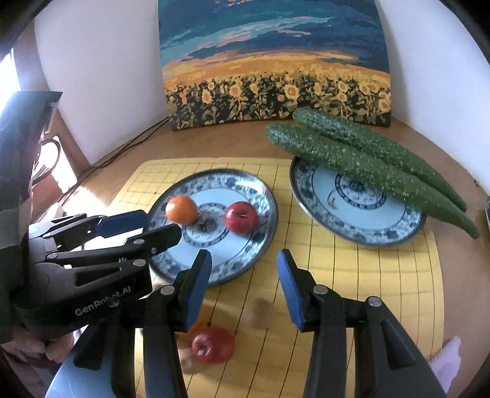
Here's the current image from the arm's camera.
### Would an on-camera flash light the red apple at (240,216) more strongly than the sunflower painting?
yes

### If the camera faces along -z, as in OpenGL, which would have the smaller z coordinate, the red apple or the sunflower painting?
the sunflower painting

